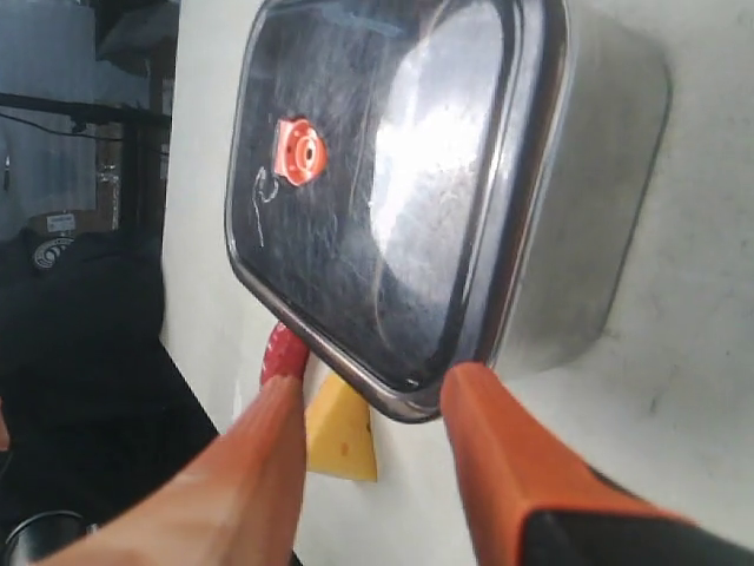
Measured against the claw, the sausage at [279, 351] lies left.
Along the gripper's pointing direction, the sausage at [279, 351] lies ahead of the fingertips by 0.262 m.
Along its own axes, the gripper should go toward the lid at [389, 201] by 0.004 m to the right and 0.023 m up.
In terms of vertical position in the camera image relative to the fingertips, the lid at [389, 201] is further up.
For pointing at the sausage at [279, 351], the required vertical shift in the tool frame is down.
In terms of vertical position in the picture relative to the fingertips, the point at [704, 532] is further down.
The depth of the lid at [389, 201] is 0.195 m.
